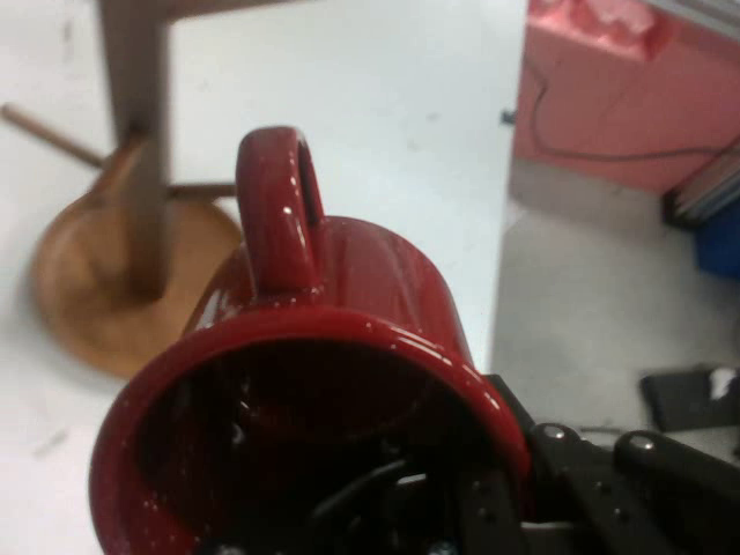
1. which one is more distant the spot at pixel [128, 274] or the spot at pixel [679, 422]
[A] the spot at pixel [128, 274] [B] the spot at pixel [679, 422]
[B]
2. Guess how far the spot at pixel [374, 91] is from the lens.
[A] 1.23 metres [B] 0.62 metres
[B]
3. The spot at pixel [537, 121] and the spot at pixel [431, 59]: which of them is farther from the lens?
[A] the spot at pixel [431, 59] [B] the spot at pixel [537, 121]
[B]
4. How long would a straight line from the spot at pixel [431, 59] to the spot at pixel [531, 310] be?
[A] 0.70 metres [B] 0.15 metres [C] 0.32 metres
[A]
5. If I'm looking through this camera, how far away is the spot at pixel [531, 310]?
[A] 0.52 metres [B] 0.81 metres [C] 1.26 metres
[C]
